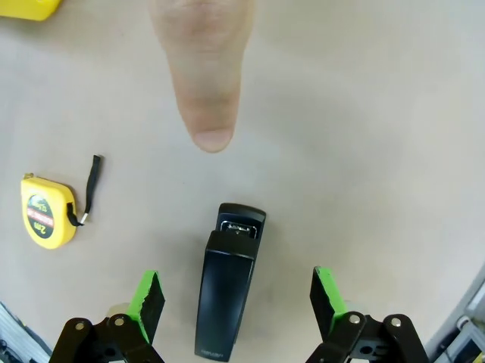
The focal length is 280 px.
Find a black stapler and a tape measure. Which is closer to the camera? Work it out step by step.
Black stapler: pixel (233, 245), depth ~ 14.4 cm
Tape measure: pixel (51, 222), depth ~ 18.7 cm
Depths: 14.4 < 18.7
Answer: black stapler
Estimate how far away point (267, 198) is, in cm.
18.8
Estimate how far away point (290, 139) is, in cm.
17.9
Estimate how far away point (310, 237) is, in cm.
19.0
